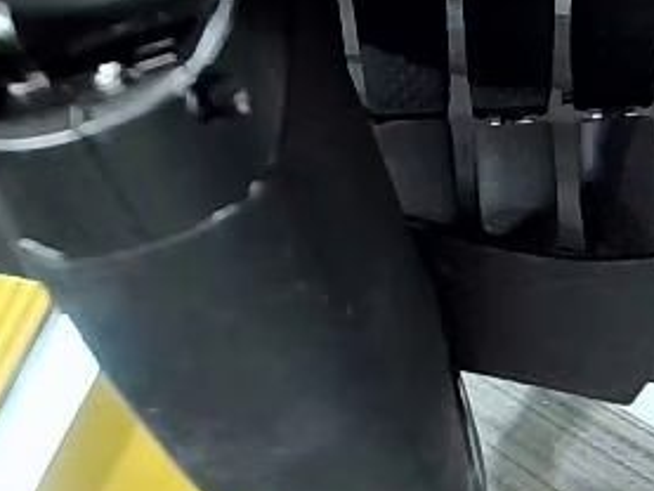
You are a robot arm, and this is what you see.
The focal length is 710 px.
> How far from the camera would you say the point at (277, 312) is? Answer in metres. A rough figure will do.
0.07 metres.
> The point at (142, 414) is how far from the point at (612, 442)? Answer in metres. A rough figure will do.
0.82 metres.
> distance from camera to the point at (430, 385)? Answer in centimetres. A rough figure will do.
8 centimetres.
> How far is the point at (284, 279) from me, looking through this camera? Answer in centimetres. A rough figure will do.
6 centimetres.
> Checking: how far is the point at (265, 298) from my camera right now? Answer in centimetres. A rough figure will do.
7 centimetres.
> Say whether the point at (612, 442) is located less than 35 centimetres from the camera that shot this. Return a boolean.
False
